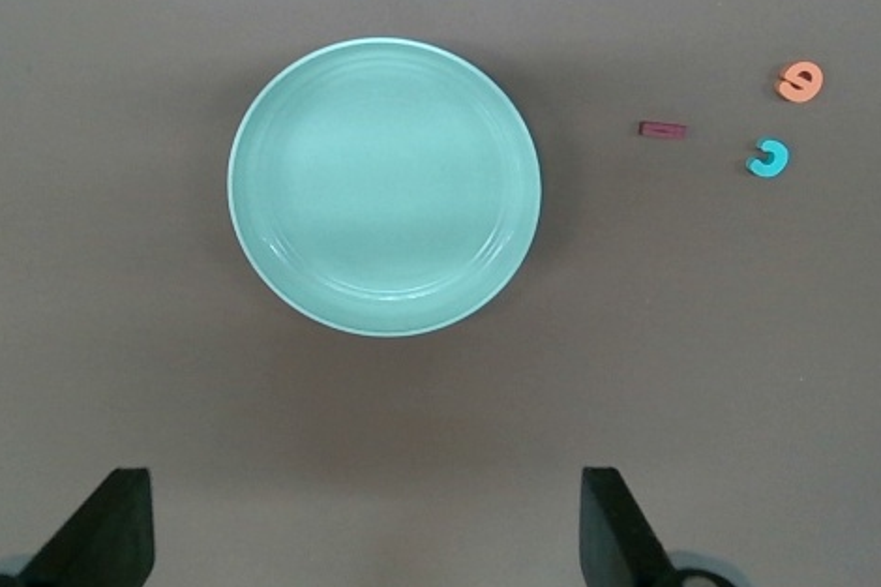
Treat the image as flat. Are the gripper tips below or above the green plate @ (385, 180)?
below

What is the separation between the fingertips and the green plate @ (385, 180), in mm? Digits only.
322

